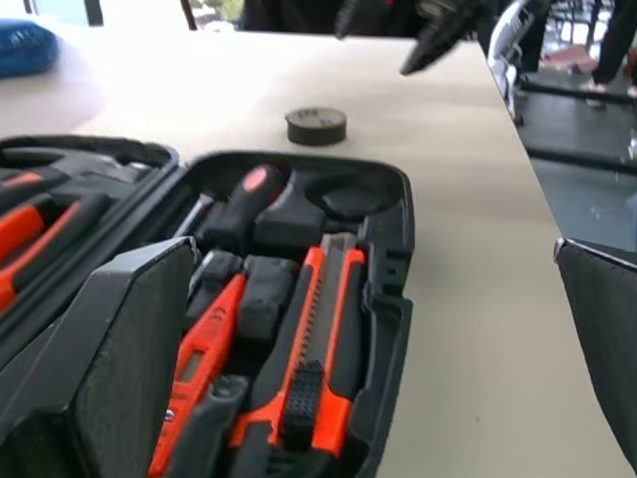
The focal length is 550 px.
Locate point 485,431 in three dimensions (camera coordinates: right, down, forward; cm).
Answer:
(6.3, 7.3, 20.6)

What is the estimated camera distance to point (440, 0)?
336 mm

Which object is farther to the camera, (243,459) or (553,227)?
(553,227)

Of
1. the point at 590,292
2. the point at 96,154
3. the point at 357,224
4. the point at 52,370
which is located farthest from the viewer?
the point at 96,154

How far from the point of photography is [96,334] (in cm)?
6.6

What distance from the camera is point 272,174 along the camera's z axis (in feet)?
1.11

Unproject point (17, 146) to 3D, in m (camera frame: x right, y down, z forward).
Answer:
(-0.211, -0.065, 0.383)

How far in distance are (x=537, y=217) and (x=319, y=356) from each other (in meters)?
0.19

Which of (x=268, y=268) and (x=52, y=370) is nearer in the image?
(x=52, y=370)

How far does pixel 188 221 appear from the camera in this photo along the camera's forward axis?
12.14 inches

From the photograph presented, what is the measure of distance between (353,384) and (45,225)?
7.84 inches

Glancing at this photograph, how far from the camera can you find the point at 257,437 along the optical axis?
18.3 cm

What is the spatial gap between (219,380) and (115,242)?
102mm

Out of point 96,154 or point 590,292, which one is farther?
point 96,154

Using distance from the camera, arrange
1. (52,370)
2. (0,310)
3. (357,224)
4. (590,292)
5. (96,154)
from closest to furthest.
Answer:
(52,370) → (590,292) → (0,310) → (357,224) → (96,154)

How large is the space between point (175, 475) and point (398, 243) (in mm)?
146

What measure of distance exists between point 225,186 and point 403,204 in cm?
11.8

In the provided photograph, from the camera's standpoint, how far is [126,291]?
2.91 inches

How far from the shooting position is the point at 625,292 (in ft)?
0.26

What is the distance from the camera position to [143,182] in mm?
325

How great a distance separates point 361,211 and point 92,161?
185 mm

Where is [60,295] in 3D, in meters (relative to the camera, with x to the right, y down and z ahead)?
(-0.110, 0.024, 0.234)

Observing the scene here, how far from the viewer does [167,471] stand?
6.53 inches
